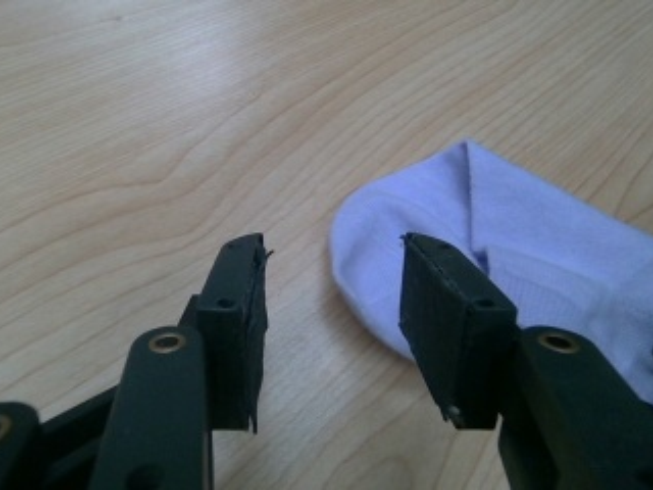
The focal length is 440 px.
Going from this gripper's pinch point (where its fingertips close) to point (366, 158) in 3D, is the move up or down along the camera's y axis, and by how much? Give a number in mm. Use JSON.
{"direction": "up", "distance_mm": 41}

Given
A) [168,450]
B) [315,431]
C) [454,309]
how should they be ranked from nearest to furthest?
[168,450] → [454,309] → [315,431]

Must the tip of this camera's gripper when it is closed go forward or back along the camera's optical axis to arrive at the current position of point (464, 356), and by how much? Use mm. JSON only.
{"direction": "back", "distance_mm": 39}

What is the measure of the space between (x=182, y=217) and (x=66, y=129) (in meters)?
0.062

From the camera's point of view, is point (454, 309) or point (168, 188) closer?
point (454, 309)

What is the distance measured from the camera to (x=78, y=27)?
192 millimetres

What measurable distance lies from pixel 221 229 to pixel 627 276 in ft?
0.425

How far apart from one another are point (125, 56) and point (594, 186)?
20.0cm

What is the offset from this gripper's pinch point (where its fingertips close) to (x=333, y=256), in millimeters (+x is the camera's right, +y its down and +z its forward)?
(2, -4, 20)

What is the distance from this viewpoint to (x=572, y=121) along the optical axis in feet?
0.655

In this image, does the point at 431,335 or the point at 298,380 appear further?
the point at 298,380

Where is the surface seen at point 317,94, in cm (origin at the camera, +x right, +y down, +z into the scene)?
(-0.4, -6.3, 18.7)

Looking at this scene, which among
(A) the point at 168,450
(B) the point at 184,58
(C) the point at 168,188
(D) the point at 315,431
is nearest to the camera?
(A) the point at 168,450

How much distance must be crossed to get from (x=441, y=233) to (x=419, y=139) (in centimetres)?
4.8

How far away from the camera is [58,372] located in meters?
0.114

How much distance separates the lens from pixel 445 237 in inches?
5.99

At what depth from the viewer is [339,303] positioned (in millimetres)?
137

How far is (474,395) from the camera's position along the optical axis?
0.254 ft

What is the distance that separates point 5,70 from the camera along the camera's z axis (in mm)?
171

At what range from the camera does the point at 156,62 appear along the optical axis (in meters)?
0.186

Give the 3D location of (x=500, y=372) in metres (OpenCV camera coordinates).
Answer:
(0.029, 0.021, 0.076)

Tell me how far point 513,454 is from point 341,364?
0.199ft

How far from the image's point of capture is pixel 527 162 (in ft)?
0.597

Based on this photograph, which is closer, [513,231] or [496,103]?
[513,231]

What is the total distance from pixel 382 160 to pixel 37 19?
0.558 ft

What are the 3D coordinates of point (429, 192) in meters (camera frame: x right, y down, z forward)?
(0.036, -0.019, 0.161)

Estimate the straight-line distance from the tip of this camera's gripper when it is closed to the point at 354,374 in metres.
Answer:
0.033
